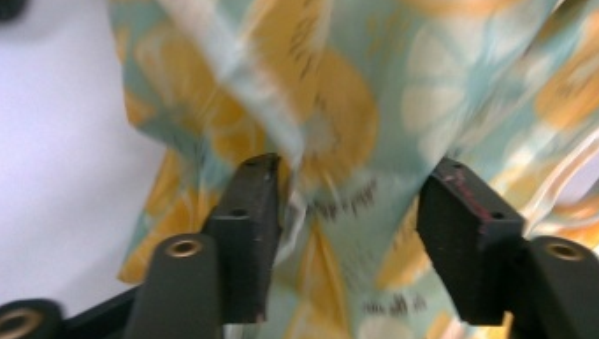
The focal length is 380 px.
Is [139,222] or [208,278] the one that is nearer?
[208,278]

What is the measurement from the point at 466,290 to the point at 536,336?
15 mm

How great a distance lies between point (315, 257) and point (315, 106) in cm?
4.4

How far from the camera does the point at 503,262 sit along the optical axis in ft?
0.24

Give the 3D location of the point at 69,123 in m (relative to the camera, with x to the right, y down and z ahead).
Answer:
(-0.091, -0.018, 0.153)

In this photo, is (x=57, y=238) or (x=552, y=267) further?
(x=57, y=238)

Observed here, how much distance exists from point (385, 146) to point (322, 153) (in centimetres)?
1.6

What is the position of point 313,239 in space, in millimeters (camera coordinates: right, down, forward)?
(4, 19, 106)

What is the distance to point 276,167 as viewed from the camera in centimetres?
9.6

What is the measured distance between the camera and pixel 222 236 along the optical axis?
75 mm

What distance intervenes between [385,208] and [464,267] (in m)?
0.02

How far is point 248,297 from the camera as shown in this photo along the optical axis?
0.256ft

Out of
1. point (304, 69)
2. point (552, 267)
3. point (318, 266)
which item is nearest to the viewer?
point (552, 267)

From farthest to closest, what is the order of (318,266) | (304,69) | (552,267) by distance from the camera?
1. (318,266)
2. (304,69)
3. (552,267)

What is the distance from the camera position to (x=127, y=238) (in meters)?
0.14

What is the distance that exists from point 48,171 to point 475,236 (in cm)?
14.9

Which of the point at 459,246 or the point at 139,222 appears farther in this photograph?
the point at 139,222

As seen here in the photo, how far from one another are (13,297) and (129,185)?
2.05 inches

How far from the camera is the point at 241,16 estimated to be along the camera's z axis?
78 mm

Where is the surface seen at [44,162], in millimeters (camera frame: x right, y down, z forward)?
(-97, -3, 148)

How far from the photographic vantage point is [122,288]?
138 mm

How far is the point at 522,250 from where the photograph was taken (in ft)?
0.23

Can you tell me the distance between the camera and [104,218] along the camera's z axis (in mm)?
144
